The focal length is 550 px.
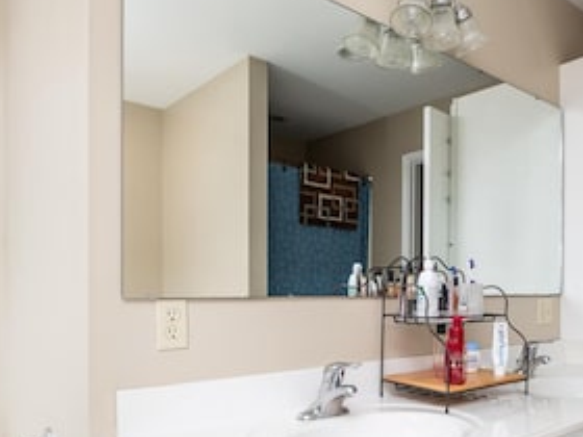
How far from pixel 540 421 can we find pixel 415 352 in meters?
0.51

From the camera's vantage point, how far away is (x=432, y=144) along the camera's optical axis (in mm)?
1797

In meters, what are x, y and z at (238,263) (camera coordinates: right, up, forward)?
(-0.12, -0.12, 1.38)

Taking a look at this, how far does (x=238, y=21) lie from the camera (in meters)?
1.46

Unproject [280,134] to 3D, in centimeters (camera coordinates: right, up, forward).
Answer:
(-2, 21, 149)

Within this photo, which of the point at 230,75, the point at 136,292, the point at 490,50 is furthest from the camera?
the point at 490,50

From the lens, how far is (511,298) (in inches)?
77.6

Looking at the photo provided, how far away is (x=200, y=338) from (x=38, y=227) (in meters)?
0.59

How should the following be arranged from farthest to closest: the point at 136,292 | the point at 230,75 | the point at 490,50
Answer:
the point at 490,50 > the point at 230,75 > the point at 136,292

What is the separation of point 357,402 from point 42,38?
4.16 feet

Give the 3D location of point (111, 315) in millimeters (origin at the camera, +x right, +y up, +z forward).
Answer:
(-365, -209, 1199)

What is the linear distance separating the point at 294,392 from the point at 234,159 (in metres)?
0.61

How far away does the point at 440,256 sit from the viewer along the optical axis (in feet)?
5.74

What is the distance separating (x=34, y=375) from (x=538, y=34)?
219cm

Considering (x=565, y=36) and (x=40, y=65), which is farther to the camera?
(x=565, y=36)

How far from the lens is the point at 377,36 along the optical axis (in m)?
1.69

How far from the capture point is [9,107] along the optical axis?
2012mm

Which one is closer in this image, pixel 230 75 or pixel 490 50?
pixel 230 75

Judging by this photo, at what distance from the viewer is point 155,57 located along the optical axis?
4.37 feet

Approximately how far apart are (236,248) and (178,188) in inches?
7.7

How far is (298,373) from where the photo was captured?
142 cm

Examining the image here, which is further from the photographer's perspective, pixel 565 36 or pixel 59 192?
pixel 565 36

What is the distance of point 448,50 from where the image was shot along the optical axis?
1.83m
